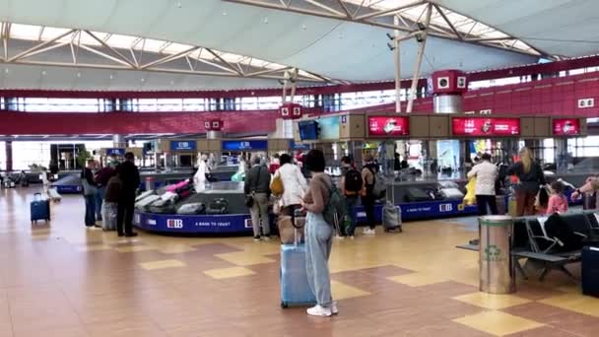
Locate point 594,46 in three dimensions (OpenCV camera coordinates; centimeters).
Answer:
(1592, -657, 3042)

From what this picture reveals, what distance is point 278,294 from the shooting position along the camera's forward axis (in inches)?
261

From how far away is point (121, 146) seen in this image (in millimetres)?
44344

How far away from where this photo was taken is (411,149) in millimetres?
19781

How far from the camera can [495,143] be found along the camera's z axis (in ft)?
55.0

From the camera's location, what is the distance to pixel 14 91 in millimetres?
40969

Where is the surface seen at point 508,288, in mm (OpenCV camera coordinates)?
(2382, 1362, 6414)

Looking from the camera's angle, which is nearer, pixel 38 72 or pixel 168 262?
pixel 168 262

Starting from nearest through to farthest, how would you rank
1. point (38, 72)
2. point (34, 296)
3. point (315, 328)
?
point (315, 328)
point (34, 296)
point (38, 72)

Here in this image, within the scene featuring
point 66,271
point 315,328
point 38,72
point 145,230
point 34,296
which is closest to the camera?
point 315,328

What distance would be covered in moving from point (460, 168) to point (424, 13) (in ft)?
49.1

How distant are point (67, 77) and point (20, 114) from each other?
4.62 m

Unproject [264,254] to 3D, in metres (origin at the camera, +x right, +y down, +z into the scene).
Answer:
(-0.58, 1.43, 9.35)

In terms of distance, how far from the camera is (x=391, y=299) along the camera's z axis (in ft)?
20.7

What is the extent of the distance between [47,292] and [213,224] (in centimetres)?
493

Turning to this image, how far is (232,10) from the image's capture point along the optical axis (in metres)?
25.4

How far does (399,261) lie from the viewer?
27.9 ft

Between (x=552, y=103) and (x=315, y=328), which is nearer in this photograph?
(x=315, y=328)

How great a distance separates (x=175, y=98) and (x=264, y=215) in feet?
121

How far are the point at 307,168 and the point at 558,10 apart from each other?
22.4m

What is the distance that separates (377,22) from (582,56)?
13414mm

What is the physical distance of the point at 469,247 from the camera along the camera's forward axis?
7230mm

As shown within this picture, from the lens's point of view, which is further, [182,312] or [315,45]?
[315,45]
